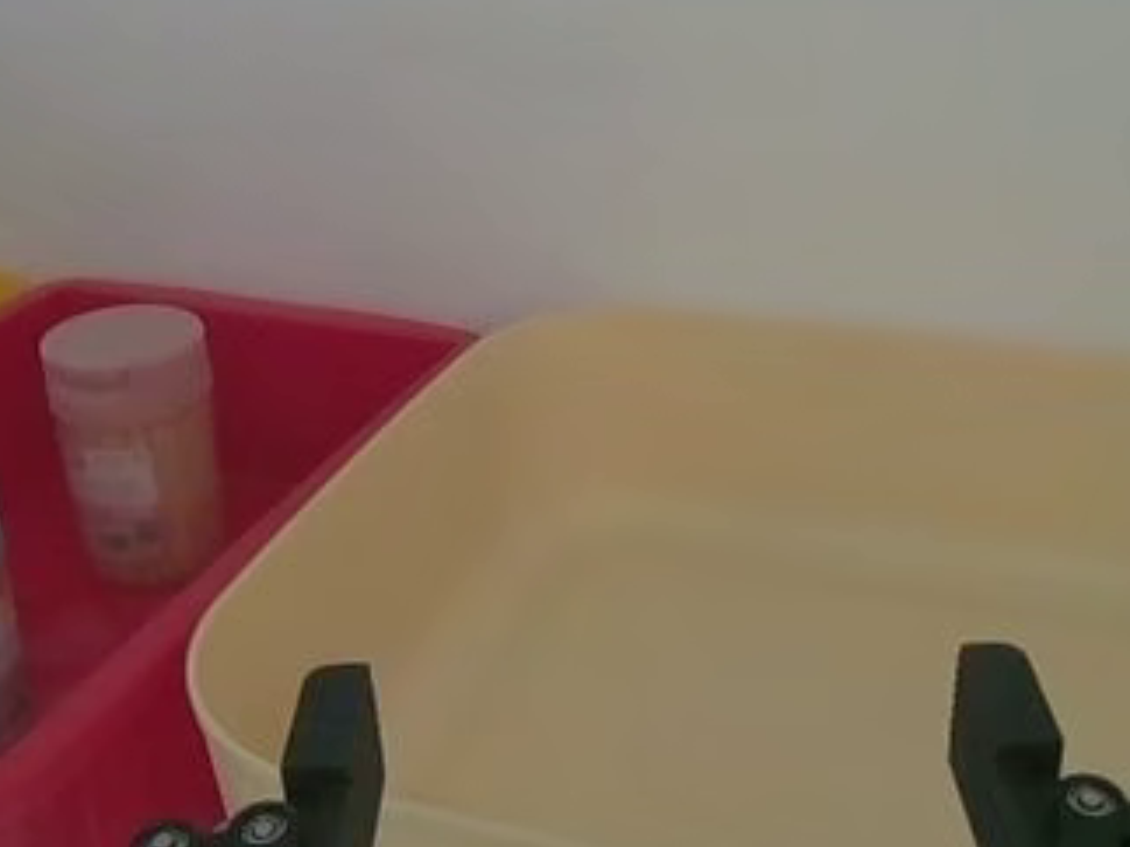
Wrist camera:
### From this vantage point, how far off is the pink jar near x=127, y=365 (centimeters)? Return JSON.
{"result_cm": 41.4}

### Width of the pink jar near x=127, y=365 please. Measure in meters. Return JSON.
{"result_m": 0.045}

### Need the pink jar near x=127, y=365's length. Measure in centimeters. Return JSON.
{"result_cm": 8.9}

